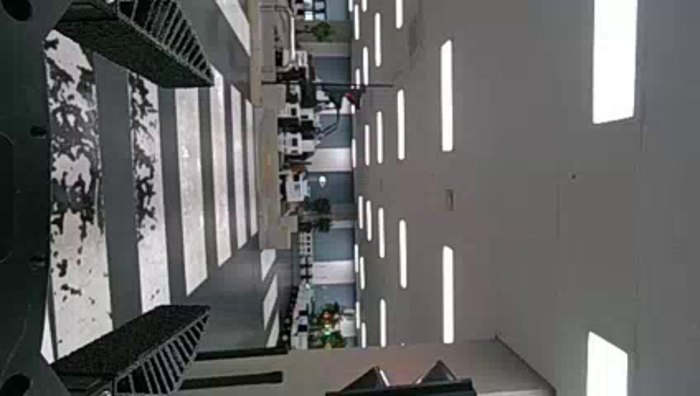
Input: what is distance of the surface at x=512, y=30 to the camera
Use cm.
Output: approx. 280.8 centimetres
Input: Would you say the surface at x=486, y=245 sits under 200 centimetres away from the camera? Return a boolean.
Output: false
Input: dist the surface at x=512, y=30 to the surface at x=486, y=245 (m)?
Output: approx. 1.866 metres
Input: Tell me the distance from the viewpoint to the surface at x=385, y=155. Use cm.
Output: approx. 878.6 centimetres
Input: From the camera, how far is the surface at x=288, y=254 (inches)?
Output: approx. 475.6 inches
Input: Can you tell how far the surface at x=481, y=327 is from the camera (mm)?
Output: approx. 3538 millimetres
